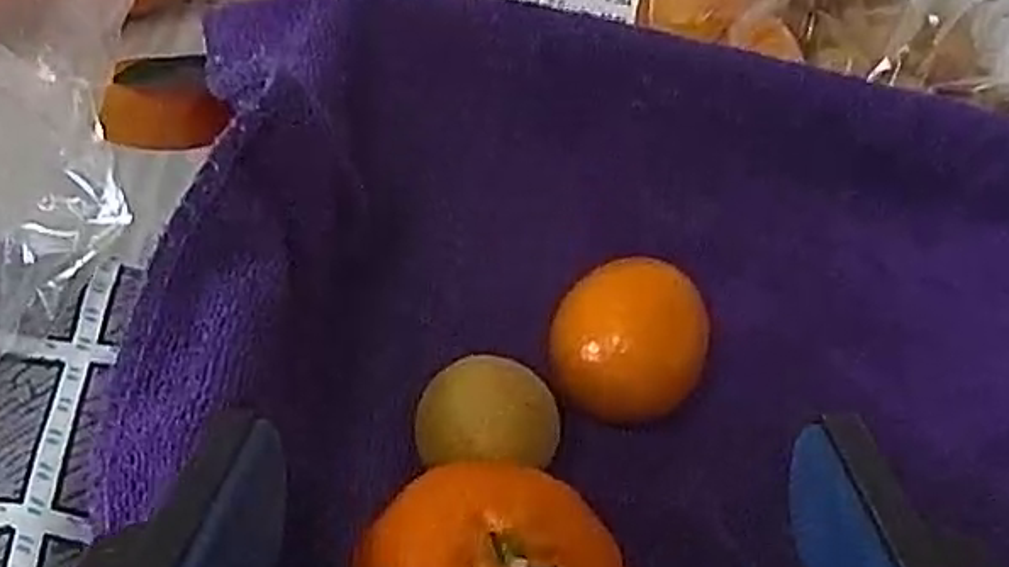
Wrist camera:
Please work out how wide the smaller orange is. (Unit: mm)
33 millimetres

Please report the distance between the lens and the small yellow-green fruit. (Unit: mm)
179 millimetres

what depth is the smaller orange at
(Unit: mm)
199 millimetres

Checking: how far is the smaller orange at (628,338) from the purple towel at (896,279)? (Unit: mm)
108 millimetres

